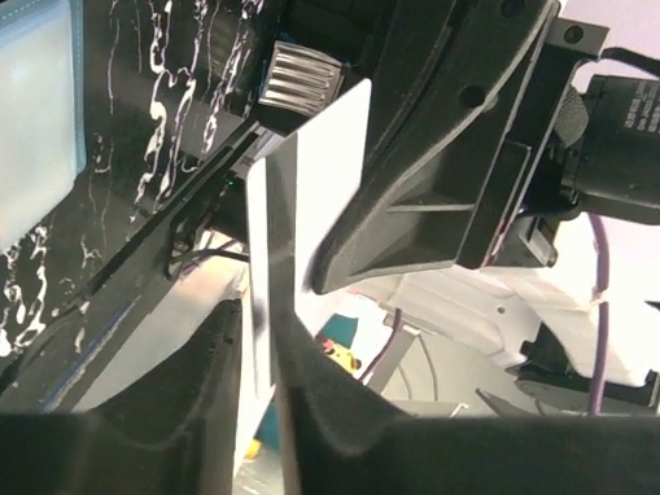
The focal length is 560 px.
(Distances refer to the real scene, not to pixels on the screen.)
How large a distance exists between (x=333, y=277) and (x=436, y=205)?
5.3cm

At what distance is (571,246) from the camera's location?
0.376m

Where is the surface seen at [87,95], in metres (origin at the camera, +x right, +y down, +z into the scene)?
(-0.118, -0.075, 0.261)

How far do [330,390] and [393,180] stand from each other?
10.2 cm

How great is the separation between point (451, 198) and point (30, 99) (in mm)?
164

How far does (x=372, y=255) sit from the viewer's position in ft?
0.624

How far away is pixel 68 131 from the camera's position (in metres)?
0.237

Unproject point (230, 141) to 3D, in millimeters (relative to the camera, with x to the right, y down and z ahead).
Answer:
(-102, -107, 558)

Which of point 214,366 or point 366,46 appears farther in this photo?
point 366,46

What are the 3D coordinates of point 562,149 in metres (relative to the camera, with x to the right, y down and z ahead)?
(0.107, -0.046, 0.275)

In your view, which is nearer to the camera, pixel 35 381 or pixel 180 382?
pixel 180 382

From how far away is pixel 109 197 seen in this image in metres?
0.339

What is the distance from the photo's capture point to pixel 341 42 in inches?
20.72

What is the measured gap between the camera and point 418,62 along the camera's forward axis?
0.644ft

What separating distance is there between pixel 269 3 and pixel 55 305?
307mm

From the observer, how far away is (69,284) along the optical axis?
339 mm

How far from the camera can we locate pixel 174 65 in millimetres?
343

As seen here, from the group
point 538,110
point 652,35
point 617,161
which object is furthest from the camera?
point 652,35

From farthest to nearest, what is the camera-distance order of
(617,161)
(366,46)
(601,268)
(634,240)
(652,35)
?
(634,240), (652,35), (366,46), (601,268), (617,161)

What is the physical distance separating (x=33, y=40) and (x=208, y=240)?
0.425m

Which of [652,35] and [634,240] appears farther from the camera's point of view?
[634,240]

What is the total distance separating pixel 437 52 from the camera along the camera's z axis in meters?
0.197
